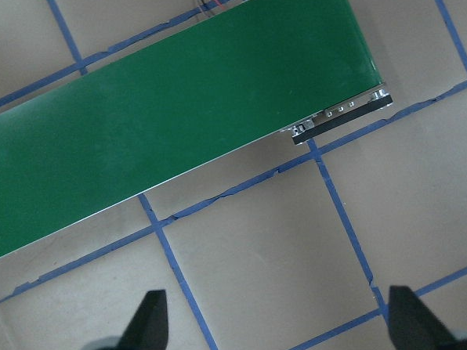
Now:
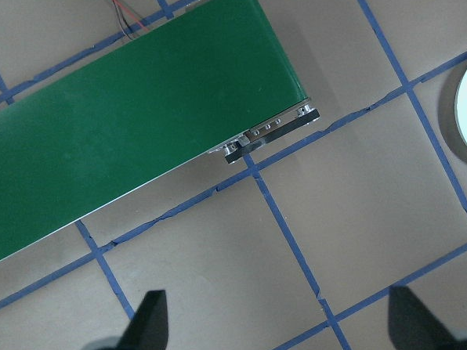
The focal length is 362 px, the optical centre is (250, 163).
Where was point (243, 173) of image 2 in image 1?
[305, 156]
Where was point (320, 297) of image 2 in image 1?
[373, 285]
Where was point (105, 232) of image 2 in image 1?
[166, 205]
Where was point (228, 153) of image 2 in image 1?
[296, 134]
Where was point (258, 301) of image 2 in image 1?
[310, 285]
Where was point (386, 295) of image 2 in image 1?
[437, 288]
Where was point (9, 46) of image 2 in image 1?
[86, 17]
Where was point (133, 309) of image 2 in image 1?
[188, 285]
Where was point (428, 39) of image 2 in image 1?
out of view
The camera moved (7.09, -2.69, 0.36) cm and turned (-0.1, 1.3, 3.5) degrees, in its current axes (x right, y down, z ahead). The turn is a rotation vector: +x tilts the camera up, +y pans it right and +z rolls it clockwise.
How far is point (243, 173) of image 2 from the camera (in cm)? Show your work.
Same point in image 1: (305, 156)
Lens distortion: small
Corrected for the turn = (305, 156) rotated by (0.1, -1.3, -3.5) degrees = (296, 152)
Disparity in x = 296 - 243 = 53 px
Pixels from centre = 296 - 250 = 46 px
Depth = (focal length * move right - pixels from centre * move ahead) / disparity = (362 * 7.09 - 46 * 0.36) / 53 = (2566.58 - 16.56) / 53 = 2550.02 / 53 = 48.1 cm
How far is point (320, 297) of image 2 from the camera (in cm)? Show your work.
Same point in image 1: (373, 285)
Lens distortion: small
Corrected for the turn = (373, 285) rotated by (0.1, -1.3, -3.5) degrees = (371, 276)
Disparity in x = 371 - 320 = 51 px
Pixels from centre = 371 - 250 = 121 px
Depth = (focal length * move right - pixels from centre * move ahead) / disparity = (362 * 7.09 - 121 * 0.36) / 51 = (2566.58 - 43.56) / 51 = 2523.02 / 51 = 49.5 cm
